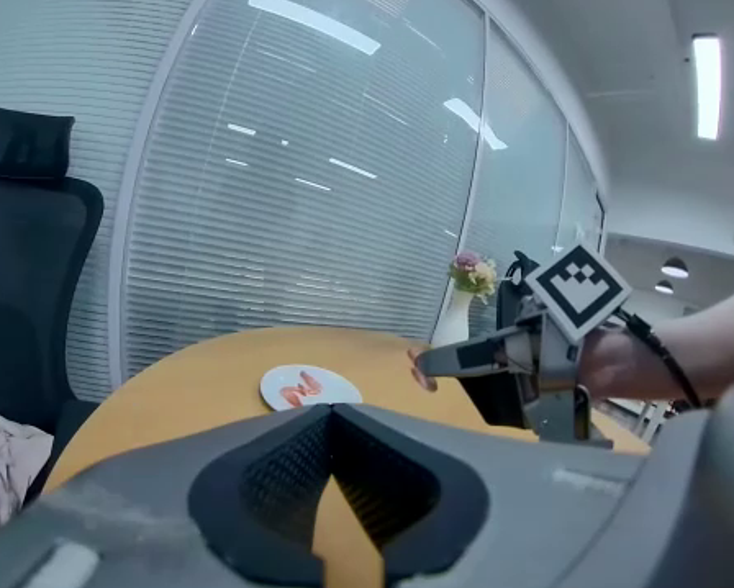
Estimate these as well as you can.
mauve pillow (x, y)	not in frame
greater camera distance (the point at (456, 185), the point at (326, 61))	the point at (456, 185)
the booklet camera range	can't see any booklet
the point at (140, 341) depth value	480 millimeters
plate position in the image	(284, 392)
